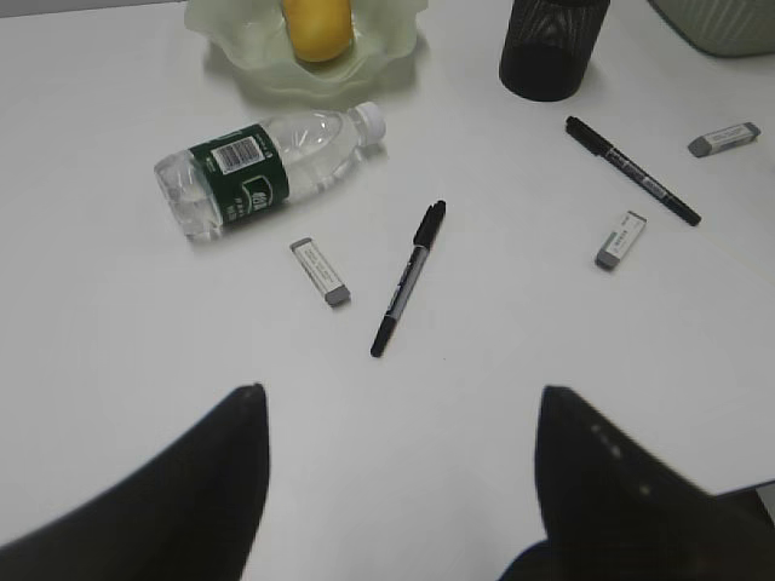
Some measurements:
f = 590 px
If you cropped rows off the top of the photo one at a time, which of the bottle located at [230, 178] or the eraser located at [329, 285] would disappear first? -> the bottle
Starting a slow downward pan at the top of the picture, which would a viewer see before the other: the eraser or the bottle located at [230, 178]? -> the bottle
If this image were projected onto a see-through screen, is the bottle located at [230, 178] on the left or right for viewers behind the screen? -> right
